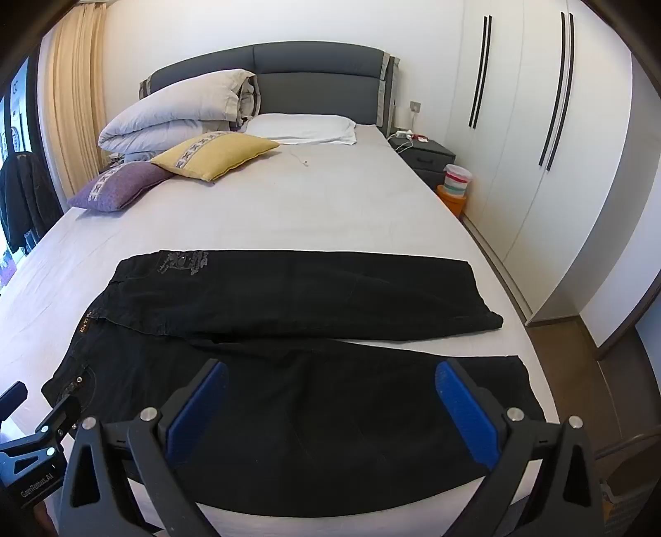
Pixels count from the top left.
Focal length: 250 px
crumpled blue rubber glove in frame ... 0
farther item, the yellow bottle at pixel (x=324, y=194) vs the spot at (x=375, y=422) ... not in this picture
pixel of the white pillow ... (x=306, y=128)
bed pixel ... (x=289, y=207)
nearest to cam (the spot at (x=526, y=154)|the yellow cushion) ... the yellow cushion
